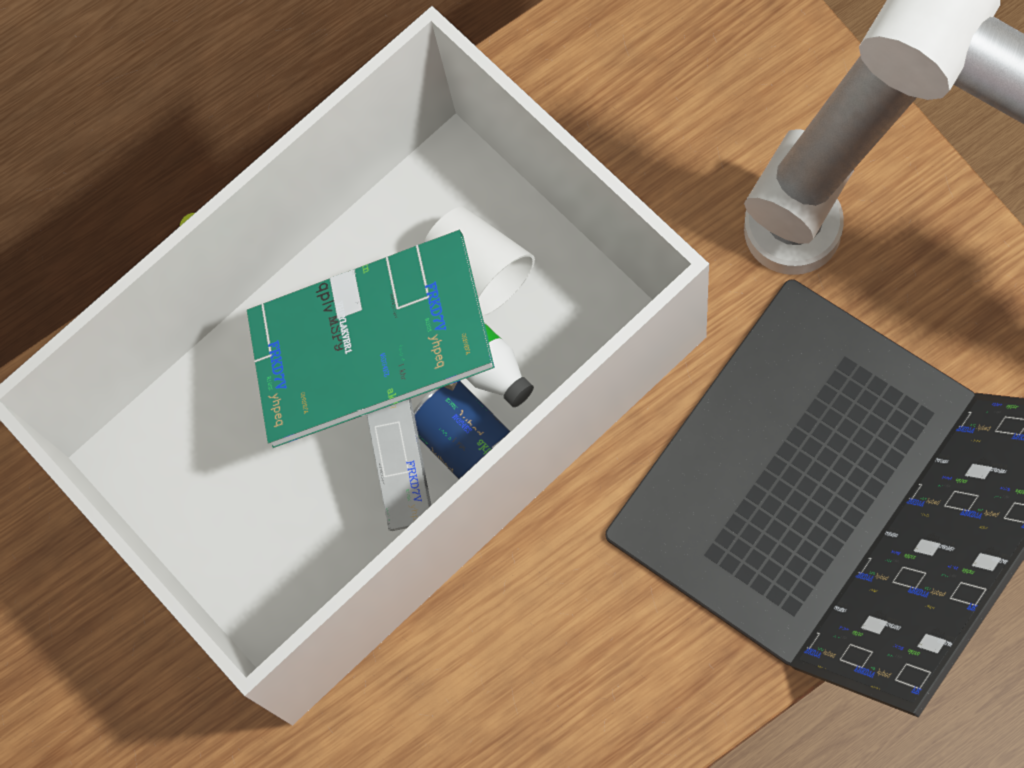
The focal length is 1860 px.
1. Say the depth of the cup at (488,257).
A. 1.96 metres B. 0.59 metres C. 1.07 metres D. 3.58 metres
A
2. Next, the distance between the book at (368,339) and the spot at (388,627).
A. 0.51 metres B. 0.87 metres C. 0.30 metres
C
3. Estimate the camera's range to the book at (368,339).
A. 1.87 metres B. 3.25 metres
A
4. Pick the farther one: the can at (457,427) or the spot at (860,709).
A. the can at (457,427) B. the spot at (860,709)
B
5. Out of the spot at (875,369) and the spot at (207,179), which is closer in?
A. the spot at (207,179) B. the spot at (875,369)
B
